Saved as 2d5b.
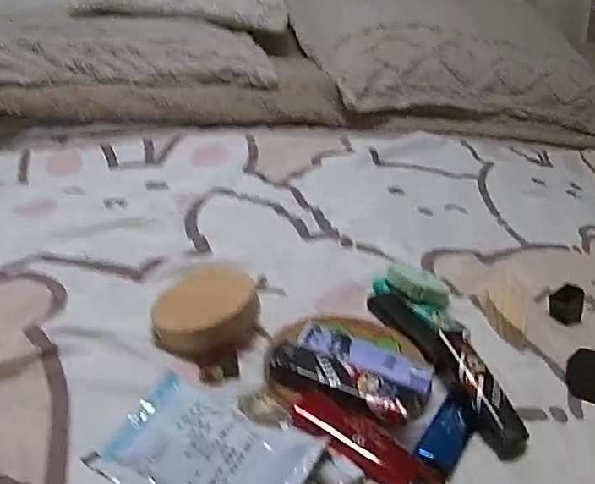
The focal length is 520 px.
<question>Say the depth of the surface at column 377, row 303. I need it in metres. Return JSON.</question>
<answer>{"value_m": 0.35}</answer>
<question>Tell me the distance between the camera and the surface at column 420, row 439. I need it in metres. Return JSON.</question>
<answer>{"value_m": 0.24}</answer>
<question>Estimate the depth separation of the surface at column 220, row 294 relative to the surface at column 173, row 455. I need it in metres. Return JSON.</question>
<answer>{"value_m": 0.09}</answer>
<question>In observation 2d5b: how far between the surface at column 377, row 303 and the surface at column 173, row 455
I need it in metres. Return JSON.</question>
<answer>{"value_m": 0.18}</answer>
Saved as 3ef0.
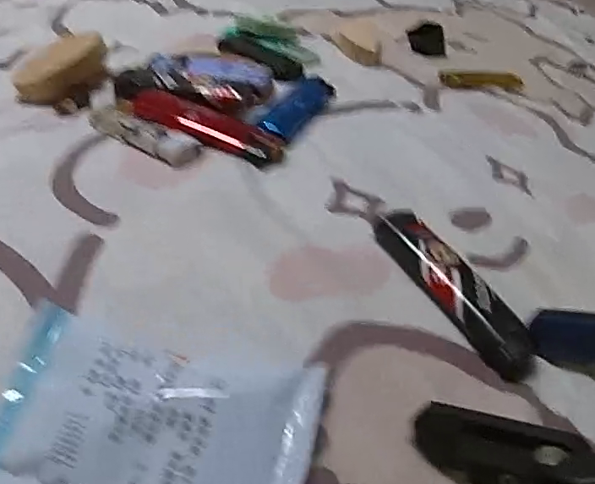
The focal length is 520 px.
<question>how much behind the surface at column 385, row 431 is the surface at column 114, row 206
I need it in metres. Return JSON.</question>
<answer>{"value_m": 0.07}</answer>
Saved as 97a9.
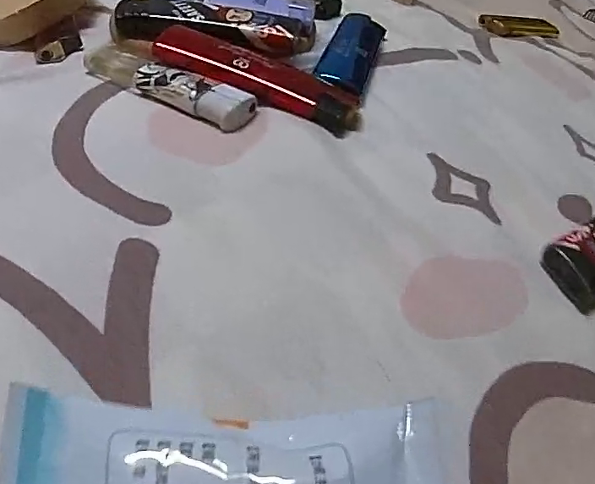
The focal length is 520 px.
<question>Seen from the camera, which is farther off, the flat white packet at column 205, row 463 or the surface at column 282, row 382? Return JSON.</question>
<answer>{"value": "surface at column 282, row 382"}</answer>
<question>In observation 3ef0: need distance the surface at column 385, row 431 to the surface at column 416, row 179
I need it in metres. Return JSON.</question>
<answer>{"value_m": 0.14}</answer>
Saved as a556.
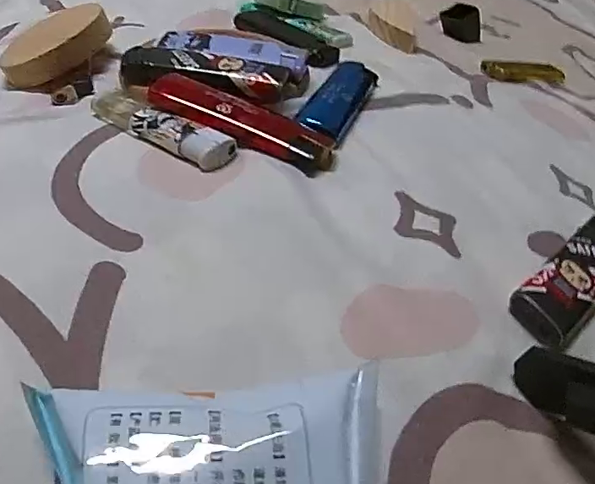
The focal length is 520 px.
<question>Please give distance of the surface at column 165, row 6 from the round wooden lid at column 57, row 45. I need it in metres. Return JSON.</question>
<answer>{"value_m": 0.12}</answer>
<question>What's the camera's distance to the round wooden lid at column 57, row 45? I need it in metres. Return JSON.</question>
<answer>{"value_m": 0.24}</answer>
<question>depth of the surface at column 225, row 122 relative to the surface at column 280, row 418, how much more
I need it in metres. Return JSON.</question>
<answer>{"value_m": 0.10}</answer>
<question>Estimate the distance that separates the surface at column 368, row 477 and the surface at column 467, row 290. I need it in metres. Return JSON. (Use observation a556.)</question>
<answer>{"value_m": 0.08}</answer>
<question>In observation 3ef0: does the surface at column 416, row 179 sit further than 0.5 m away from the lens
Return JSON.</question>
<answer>{"value": false}</answer>
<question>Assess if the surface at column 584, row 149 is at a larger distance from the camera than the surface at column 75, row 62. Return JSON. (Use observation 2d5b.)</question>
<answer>{"value": true}</answer>
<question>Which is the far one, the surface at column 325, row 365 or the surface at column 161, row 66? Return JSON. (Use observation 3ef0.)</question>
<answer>{"value": "surface at column 161, row 66"}</answer>
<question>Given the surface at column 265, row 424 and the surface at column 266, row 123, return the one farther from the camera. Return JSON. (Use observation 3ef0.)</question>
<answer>{"value": "surface at column 266, row 123"}</answer>
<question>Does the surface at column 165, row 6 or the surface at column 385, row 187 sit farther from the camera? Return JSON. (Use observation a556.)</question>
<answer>{"value": "surface at column 165, row 6"}</answer>
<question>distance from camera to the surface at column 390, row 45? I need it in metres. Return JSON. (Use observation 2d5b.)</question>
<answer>{"value_m": 0.86}</answer>
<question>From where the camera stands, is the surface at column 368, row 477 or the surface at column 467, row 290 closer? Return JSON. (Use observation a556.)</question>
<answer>{"value": "surface at column 368, row 477"}</answer>
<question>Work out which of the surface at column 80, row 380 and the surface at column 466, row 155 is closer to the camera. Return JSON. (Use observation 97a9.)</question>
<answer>{"value": "surface at column 80, row 380"}</answer>
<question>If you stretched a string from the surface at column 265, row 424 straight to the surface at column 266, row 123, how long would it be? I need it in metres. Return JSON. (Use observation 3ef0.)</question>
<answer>{"value_m": 0.17}</answer>
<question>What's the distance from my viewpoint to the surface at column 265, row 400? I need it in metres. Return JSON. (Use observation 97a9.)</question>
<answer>{"value_m": 0.12}</answer>
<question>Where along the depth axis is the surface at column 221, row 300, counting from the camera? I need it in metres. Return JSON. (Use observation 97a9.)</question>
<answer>{"value_m": 0.13}</answer>
